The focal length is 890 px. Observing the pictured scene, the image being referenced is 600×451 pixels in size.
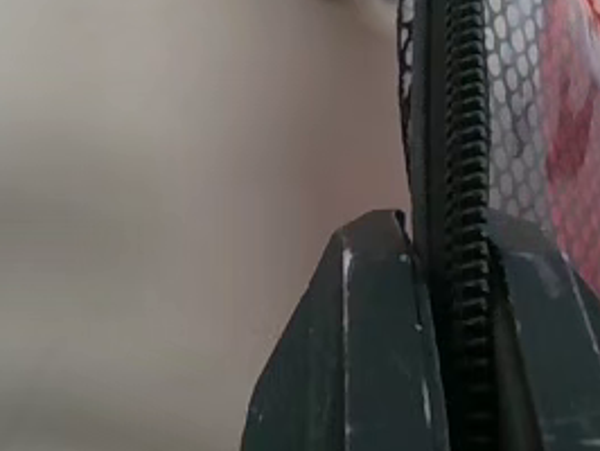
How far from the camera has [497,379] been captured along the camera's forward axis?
0.230ft

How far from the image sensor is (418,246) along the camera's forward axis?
0.255ft

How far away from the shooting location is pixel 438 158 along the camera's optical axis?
77mm

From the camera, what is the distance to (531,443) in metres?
0.063

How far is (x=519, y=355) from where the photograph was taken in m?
0.067

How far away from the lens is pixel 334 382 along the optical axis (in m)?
0.067

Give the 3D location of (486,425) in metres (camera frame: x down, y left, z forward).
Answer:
(0.016, -0.015, 0.070)

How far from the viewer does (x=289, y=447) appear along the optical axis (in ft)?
0.212

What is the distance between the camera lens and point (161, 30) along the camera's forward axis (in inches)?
7.69

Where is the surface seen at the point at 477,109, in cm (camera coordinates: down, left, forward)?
(-1.0, -1.6, 7.8)

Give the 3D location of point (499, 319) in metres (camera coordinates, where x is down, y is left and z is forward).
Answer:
(0.008, -0.016, 0.072)

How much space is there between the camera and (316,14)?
0.216 metres
